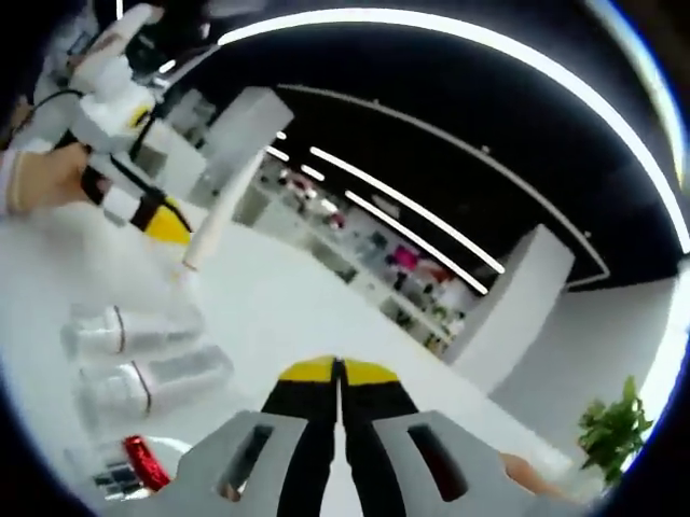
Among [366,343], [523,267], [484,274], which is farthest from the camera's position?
[484,274]

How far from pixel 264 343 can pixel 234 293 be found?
98 millimetres

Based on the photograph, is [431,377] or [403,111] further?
[403,111]

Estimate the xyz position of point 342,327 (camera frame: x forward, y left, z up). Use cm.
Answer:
(49.0, -0.1, -15.5)

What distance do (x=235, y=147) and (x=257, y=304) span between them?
4.51 metres

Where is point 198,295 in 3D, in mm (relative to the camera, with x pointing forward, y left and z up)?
(241, 176, -47)

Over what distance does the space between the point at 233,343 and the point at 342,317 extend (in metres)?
0.37

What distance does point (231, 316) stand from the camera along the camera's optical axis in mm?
257

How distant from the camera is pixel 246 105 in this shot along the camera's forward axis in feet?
11.64

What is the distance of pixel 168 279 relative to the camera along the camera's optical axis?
0.22 metres

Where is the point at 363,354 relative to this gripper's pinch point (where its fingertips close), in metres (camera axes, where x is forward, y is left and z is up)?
(0.301, -0.033, -0.139)

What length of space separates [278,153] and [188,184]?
3.64 metres

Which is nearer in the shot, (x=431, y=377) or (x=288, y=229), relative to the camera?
(x=431, y=377)

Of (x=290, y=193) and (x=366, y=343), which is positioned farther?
(x=290, y=193)

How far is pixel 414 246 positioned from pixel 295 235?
3013 millimetres

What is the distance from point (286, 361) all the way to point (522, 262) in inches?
112.75

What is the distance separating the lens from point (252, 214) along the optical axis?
3.29m

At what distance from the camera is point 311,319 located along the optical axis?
16.60 inches

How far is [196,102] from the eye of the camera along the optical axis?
3280 mm

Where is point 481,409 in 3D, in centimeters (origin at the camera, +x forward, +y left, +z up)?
(51.8, -45.4, -49.5)

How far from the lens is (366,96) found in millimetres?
2783

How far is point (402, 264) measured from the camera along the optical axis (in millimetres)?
4824

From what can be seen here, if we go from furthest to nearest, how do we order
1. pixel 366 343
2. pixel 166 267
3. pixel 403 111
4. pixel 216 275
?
pixel 403 111 → pixel 366 343 → pixel 216 275 → pixel 166 267

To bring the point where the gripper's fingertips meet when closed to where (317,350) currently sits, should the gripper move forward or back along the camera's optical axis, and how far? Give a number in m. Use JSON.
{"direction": "forward", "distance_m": 0.202}

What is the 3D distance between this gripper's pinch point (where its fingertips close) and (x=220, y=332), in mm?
170

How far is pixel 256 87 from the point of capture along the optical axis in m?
3.55

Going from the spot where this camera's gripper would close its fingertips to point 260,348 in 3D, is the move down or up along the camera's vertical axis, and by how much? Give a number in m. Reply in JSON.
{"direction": "down", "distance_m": 0.051}
